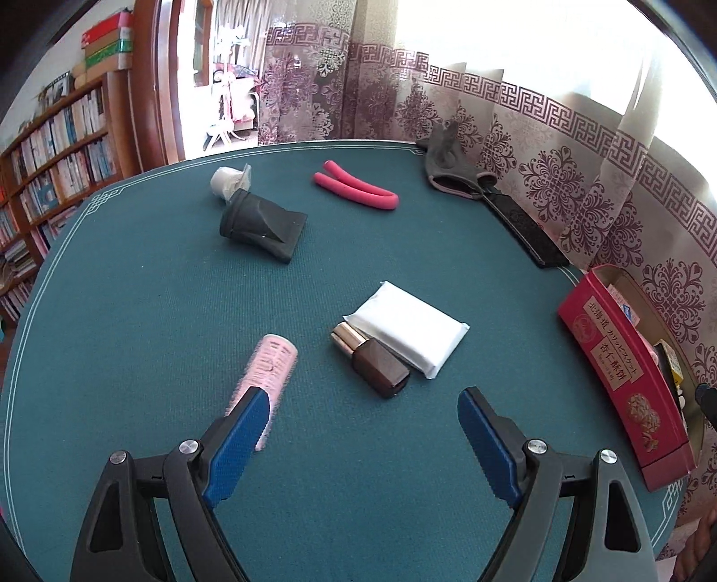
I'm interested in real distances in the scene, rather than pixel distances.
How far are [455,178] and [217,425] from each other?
41.7 cm

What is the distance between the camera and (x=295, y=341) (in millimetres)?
196

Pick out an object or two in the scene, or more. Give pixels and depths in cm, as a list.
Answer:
- foam rod (354, 190): 31.1 cm
- glove (448, 163): 38.7 cm
- green felt table (135, 340): 17.2 cm
- packet (410, 329): 19.3 cm
- bottle (370, 361): 17.2 cm
- nozzle (262, 224): 22.6 cm

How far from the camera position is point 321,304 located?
219 mm

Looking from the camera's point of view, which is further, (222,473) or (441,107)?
(441,107)

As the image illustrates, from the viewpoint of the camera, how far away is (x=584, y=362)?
214 millimetres

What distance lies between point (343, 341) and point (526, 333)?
172mm

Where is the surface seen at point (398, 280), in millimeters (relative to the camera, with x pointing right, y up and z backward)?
(31, 31, -246)

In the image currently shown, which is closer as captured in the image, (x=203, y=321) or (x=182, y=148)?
(x=203, y=321)

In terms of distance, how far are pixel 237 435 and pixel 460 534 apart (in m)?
0.15

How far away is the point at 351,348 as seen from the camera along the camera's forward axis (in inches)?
7.19

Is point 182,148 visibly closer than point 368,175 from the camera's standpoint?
No

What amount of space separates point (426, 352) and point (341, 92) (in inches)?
21.40

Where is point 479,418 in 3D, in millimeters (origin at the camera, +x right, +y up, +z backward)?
(42, -38, -89)

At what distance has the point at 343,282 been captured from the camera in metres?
0.24

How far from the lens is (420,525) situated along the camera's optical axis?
127 millimetres

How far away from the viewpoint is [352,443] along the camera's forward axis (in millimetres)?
157

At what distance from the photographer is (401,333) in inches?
7.48
